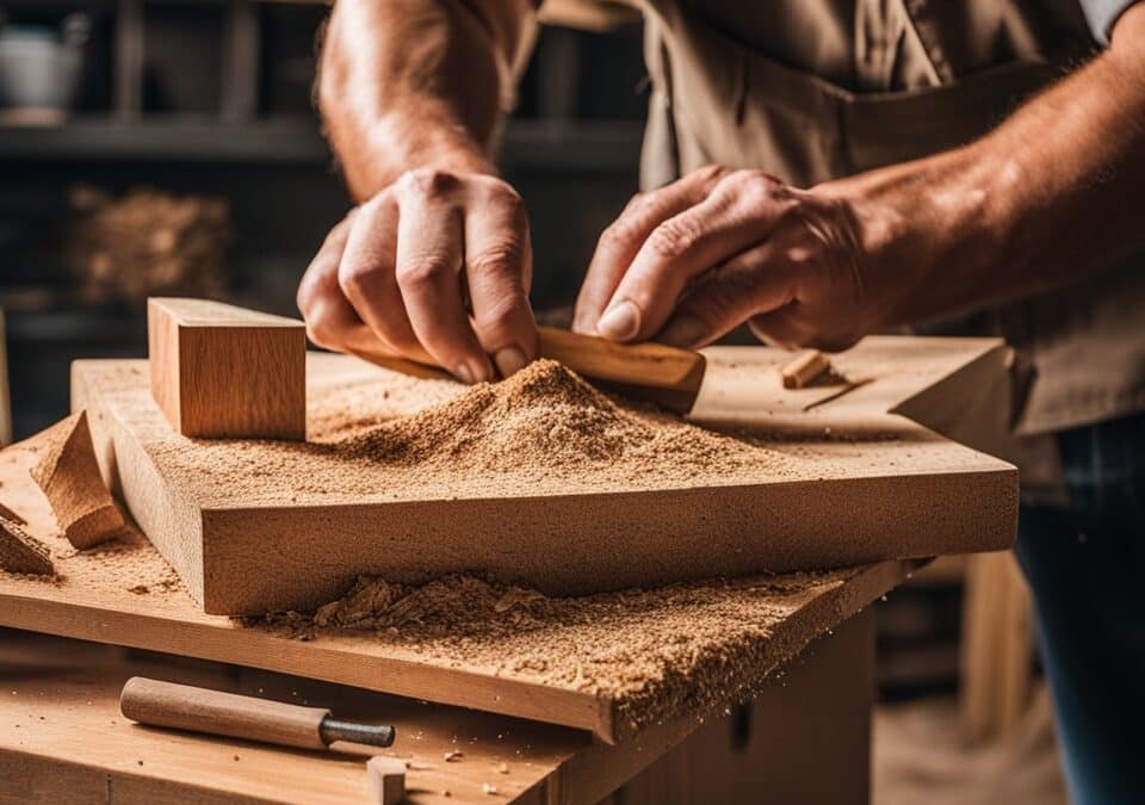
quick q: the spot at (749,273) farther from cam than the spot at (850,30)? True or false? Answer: false
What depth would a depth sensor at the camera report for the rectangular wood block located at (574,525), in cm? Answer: 96.6
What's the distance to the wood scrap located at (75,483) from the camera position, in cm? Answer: 103.3
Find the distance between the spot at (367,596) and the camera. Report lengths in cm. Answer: 93.0
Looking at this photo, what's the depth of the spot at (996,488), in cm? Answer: 104.1
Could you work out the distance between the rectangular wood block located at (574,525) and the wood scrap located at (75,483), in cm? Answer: 25.8
